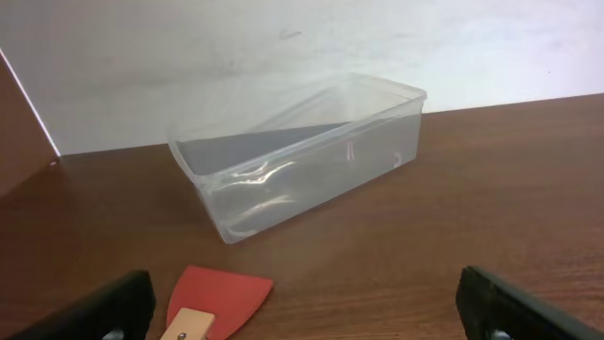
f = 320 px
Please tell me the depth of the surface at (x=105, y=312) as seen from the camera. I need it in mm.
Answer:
The camera is 74 mm from the surface at (x=105, y=312).
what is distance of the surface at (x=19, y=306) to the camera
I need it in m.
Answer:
About 0.334 m.
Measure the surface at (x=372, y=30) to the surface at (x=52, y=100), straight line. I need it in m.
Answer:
About 0.613 m, straight-line.
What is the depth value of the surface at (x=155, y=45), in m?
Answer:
0.564 m or so.
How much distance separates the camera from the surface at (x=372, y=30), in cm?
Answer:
Roughly 53.7 cm from the viewpoint.
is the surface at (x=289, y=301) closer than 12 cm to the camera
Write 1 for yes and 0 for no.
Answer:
0
